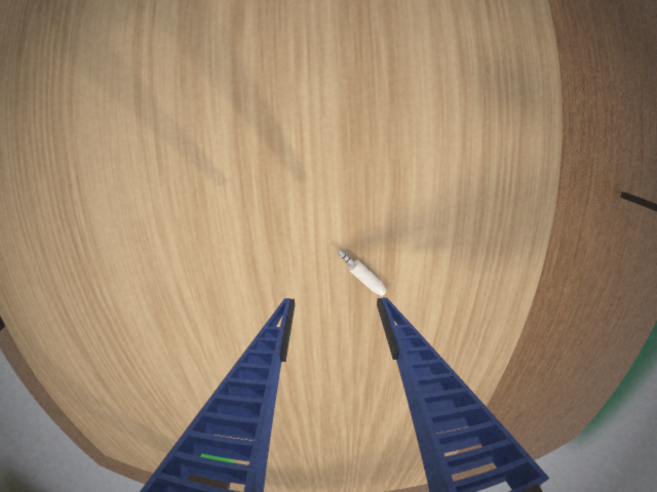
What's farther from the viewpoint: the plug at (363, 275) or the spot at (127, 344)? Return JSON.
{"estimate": "spot at (127, 344)"}

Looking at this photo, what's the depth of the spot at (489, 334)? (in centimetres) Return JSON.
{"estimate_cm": 21.2}

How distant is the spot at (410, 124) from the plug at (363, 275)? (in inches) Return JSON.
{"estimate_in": 3.9}

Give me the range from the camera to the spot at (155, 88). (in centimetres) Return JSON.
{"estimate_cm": 13.1}

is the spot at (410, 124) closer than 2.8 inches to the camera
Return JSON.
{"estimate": false}

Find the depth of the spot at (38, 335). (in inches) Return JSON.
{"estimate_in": 8.3}

